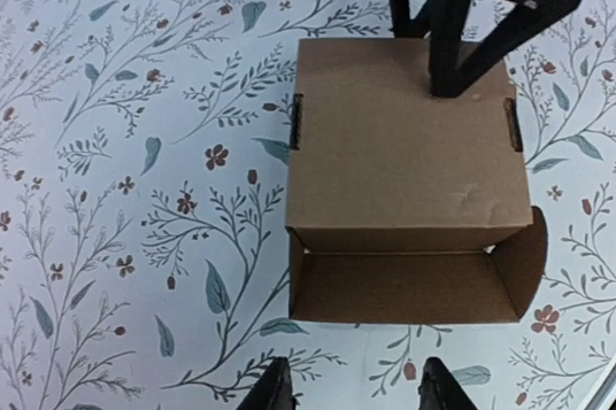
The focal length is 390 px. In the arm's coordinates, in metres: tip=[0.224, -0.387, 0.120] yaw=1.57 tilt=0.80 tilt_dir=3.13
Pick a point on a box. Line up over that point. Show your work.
Box: at (407, 180)
Going straight down, the gripper lands at: (356, 347)
Offset right in the picture ≈ 0.022 m
Offset up in the picture ≈ 0.075 m
Picture right, in the arm's axes = (cos(yaw), sin(yaw)) = (cos(1.57), sin(1.57)) = (0.001, 1.000)
Picture up, in the arm's axes = (-sin(yaw), cos(yaw)) = (-1.000, 0.001)
Move = offset right × picture right + offset up × picture up = 0.022 × (0.001, 1.000) + 0.075 × (-1.000, 0.001) = (-0.075, 0.022) m
Target = tip + move = (0.224, -0.387) + (-0.075, 0.022) = (0.149, -0.365) m
Length of the move = √((-0.075)² + 0.022²) = 0.078 m
Already lined up (within 0.02 m)? 0.078 ≥ 0.02, so no
